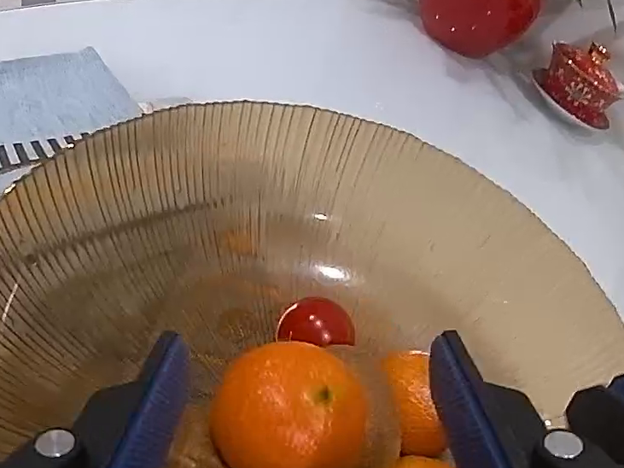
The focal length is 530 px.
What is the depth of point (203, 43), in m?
0.420
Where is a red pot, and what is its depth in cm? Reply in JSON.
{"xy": [474, 11], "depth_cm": 54.3}
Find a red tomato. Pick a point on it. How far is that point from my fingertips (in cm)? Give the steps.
Where the fingertips would meet: at (305, 349), depth ≈ 13.1 cm
Red tomato: at (312, 319), depth ≈ 21.2 cm
Ahead = object depth - fingertip depth = 21.2 - 13.1 = 8.1 cm
Right of the fingertips ≈ 0.3 cm
Down from the fingertips ≈ 0.9 cm
Total distance = √(ahead² + right² + down²) = √(8.1² + 0.3² + 0.9²) = 8.2 cm
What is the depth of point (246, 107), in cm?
22.0
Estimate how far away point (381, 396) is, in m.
0.169
